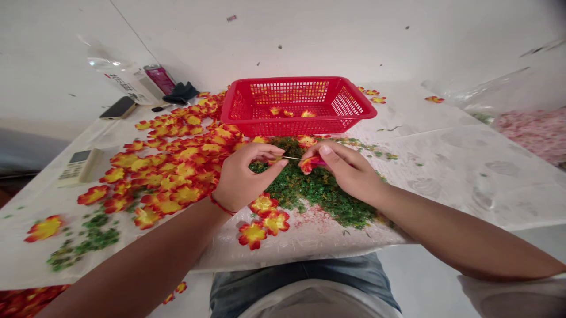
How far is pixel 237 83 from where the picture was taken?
1.286 feet

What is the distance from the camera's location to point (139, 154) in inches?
14.22

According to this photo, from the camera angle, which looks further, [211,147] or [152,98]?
[152,98]

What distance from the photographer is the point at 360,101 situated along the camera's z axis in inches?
13.16

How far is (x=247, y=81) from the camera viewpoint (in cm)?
40.9

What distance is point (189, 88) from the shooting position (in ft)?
1.621

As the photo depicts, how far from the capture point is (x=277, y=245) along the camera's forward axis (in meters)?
0.231

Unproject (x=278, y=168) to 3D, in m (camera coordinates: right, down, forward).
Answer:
(-0.004, 0.024, 0.226)

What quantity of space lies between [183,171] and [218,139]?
11.6cm

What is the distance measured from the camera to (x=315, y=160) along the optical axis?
20.8 cm

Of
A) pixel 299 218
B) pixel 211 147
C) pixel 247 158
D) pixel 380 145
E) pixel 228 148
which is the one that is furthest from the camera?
pixel 380 145

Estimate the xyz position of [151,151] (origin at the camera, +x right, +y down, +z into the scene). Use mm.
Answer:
(-333, -22, 358)

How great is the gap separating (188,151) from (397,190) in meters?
0.389

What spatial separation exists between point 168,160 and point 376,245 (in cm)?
47.2

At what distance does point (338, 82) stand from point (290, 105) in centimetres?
16.2

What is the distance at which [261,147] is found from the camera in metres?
0.216

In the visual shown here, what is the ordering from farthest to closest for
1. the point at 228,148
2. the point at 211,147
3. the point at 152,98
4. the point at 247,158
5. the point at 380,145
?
the point at 152,98, the point at 380,145, the point at 228,148, the point at 211,147, the point at 247,158

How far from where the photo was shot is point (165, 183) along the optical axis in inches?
11.31

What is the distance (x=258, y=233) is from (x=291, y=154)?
216 mm

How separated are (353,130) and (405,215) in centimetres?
30.8

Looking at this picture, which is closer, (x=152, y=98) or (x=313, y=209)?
(x=313, y=209)

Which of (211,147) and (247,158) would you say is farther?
(211,147)

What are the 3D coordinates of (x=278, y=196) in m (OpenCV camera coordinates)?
(-0.005, 0.100, 0.275)
